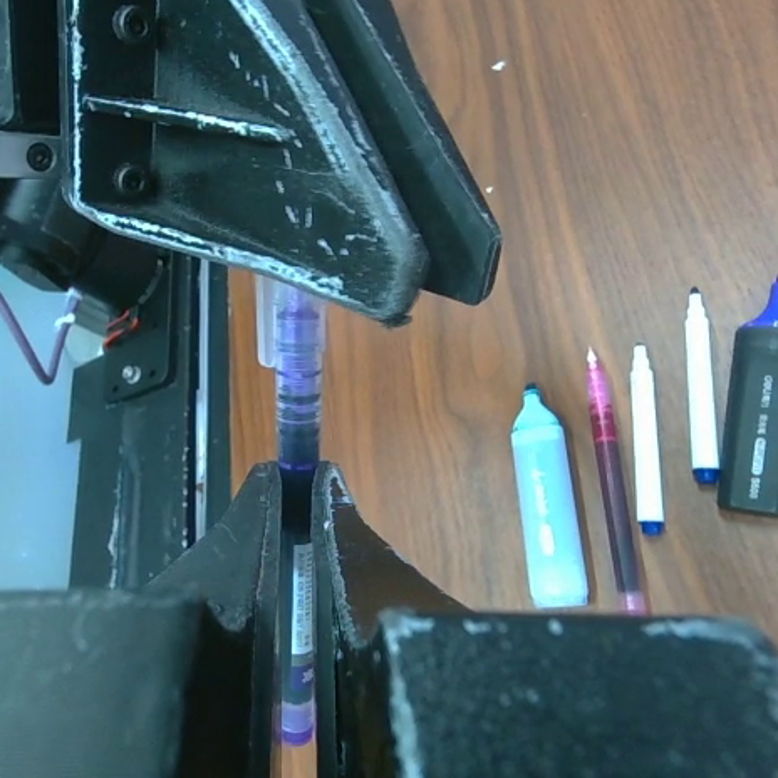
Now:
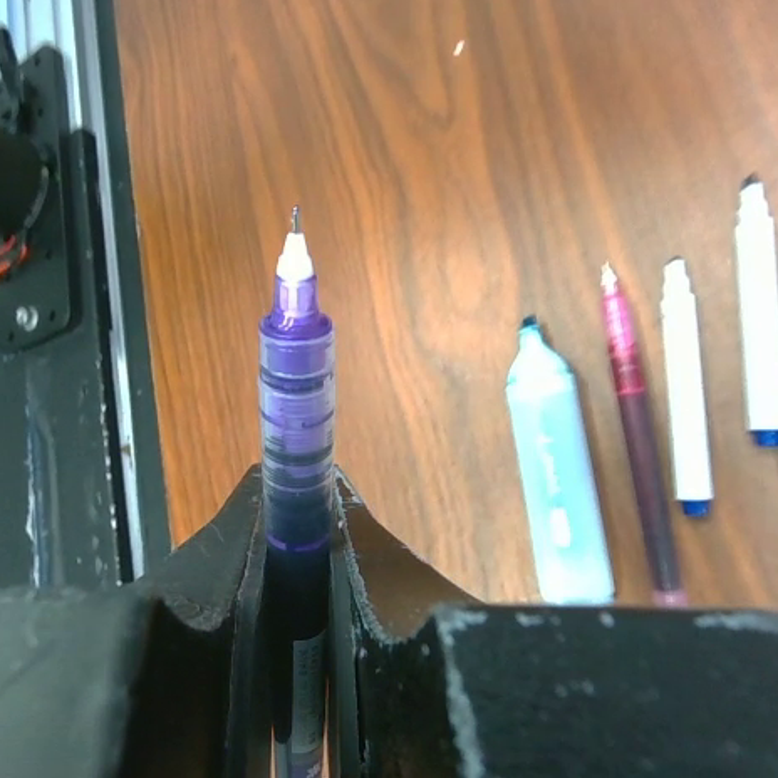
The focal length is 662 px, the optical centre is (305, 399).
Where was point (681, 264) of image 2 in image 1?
[643, 348]
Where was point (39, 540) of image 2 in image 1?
[118, 557]
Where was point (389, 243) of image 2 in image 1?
[428, 328]
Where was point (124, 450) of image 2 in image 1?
[198, 487]
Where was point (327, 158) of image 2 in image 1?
hidden
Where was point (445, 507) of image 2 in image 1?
[460, 530]
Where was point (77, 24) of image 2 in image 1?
hidden
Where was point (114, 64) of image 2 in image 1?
hidden
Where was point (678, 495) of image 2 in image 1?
[638, 518]
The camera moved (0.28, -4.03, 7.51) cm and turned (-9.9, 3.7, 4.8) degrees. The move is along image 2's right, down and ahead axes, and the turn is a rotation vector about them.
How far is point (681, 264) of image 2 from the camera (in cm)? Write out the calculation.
Match in image 1: (643, 348)
Lens distortion: small
Corrected for the turn = (643, 348) rotated by (9.9, -3.7, -4.8) degrees = (590, 207)
Parallax in x = 590 - 681 = -91 px
Pixels from centre = 590 - 305 = 285 px
Depth = (focal length × move right - pixels from centre × move ahead) / parallax = (662 × 0.28 - 285 × 7.51) / (-91) = (185.36 - 2140.35) / (-91) = -1954.99 / (-91) = 21.5 cm
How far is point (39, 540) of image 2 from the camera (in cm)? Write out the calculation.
Match in image 1: (118, 557)
Lens distortion: small
Corrected for the turn = (118, 557) rotated by (9.9, -3.7, -4.8) degrees = (86, 458)
Parallax in y = 458 - 540 = -82 px
Pixels from centre = 458 - 399 = 59 px
Depth = (focal length × move down - pixels from centre × move ahead) / parallax = (662 × (-4.03) - 59 × 7.51) / (-82) = (-2667.86 - 443.09) / (-82) = -3110.95 / (-82) = 37.9 cm
